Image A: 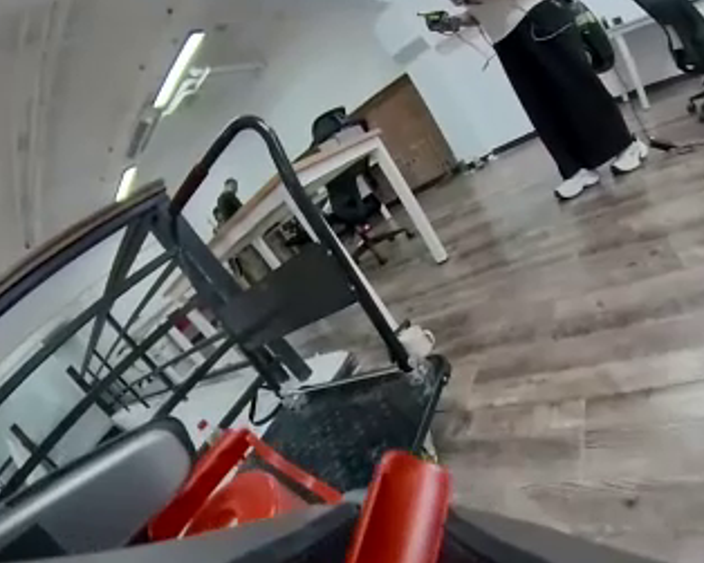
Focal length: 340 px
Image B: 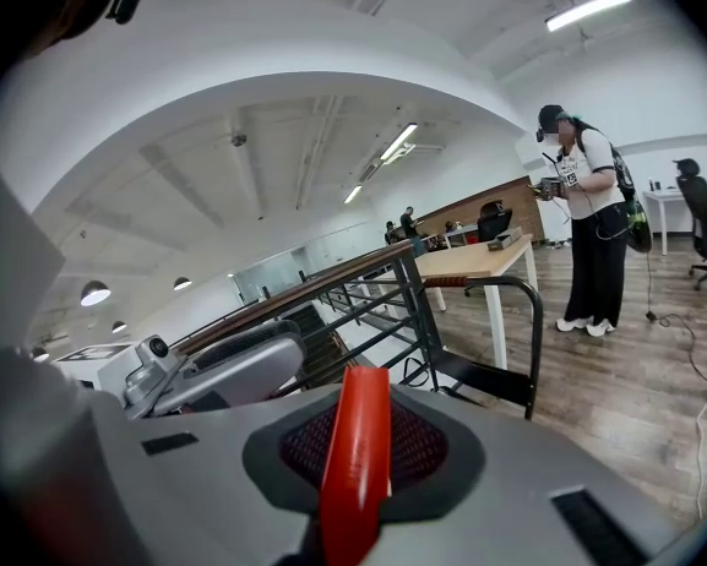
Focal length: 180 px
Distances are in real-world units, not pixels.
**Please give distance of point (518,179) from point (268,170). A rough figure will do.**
About 5.0 m

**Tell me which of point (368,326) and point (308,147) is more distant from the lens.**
Point (308,147)

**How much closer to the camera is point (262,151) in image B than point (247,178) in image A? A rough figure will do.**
2.8 m

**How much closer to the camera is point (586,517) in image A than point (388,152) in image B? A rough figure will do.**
3.0 m

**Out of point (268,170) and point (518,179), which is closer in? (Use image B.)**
Point (518,179)

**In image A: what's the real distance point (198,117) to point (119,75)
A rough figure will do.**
About 2.0 m

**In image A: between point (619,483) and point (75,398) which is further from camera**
Point (75,398)

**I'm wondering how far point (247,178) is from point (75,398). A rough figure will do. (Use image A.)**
About 4.9 m

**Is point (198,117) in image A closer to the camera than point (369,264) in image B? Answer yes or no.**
No

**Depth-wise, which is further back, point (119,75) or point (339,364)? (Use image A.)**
Point (119,75)

